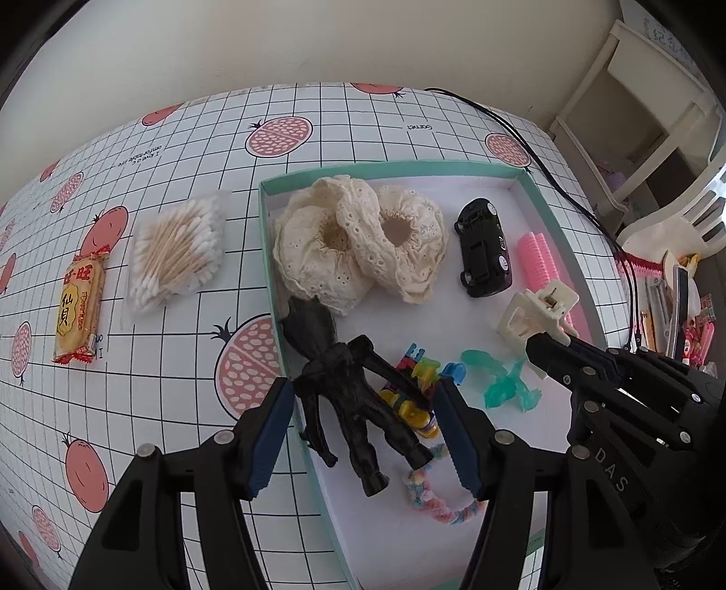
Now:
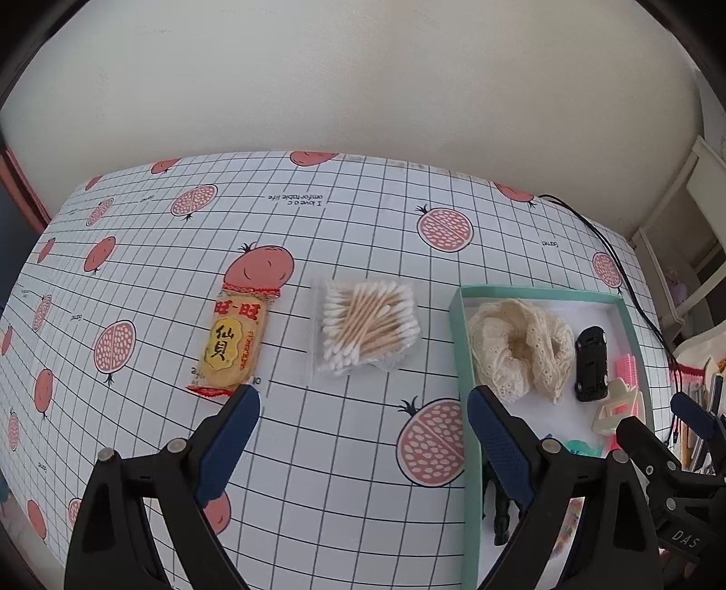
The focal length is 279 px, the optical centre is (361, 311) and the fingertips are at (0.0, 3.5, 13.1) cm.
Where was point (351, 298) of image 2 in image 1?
[155, 230]
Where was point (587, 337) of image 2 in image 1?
[470, 213]
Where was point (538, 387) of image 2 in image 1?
[380, 283]
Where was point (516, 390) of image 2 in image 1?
[335, 290]
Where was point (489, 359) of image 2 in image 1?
[289, 256]
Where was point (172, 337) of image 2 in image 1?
[49, 322]
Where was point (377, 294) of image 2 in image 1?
[175, 218]
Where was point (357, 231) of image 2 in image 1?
[185, 166]
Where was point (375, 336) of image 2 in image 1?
[174, 261]
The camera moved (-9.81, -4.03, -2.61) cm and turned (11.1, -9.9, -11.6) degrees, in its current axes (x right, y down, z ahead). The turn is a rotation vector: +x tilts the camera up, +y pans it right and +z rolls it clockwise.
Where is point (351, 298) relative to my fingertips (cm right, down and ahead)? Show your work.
Same point in image 1: (155, 230)
Lens distortion: too large to triangulate
Estimated depth ≈ 21.0 cm
Right of the camera = (x - centre x) · depth / focal length = (351 - 361) · 21.0 / 279 = -0.8 cm
Down from the camera = (y - centre y) · depth / focal length = (298 - 311) · 21.0 / 279 = -1.0 cm
From the fingertips = (right, down, depth) - fingertips = (-0.8, -1.0, 21.0) - (0.0, 3.5, 13.1) = (-0.8, -4.5, 7.9) cm
Between the fingers? no
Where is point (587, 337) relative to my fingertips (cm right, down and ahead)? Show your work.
Same point in image 1: (470, 213)
Lens distortion: too large to triangulate
Estimated depth ≈ 20.2 cm
Right of the camera ≈ 21.7 cm
Down from the camera ≈ 2.4 cm
From the fingertips = (right, down, depth) - fingertips = (21.7, 2.4, 20.2) - (0.0, 3.5, 13.1) = (21.7, -1.1, 7.1) cm
Between the fingers? no
